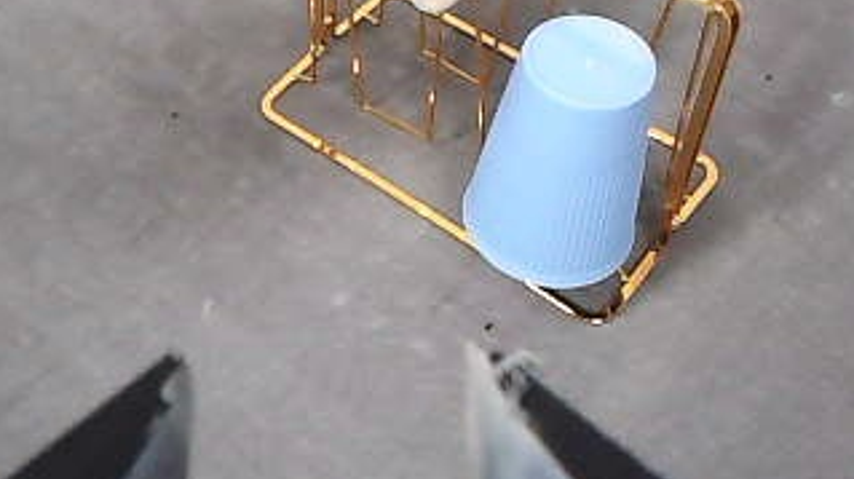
Q: Before I do anything, I need to know how wide the light blue cup at (552, 194) is. Give it in inches. Digits only.
A: 2.6
Q: Tell me the actual length of the light blue cup at (552, 194). Give it in inches. Digits only.
A: 4.9
Q: Depth estimate for the light blue cup at (552, 194), please. Give it in inches. Digits only.
A: 20.0
